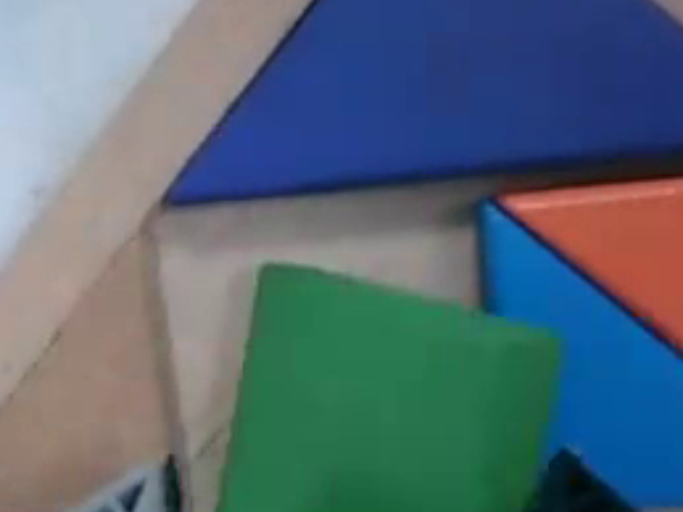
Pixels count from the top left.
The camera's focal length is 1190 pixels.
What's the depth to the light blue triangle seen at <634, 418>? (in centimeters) Approximately 12.4 cm.
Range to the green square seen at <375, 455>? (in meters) Somewhere near 0.118 m.
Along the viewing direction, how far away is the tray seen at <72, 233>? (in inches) It's about 5.1 in away.
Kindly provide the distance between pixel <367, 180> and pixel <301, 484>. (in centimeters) 3.3 cm or so.
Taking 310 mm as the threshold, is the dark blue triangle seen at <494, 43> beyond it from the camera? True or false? false
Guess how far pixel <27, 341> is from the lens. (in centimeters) Estimated at 13.0 cm.
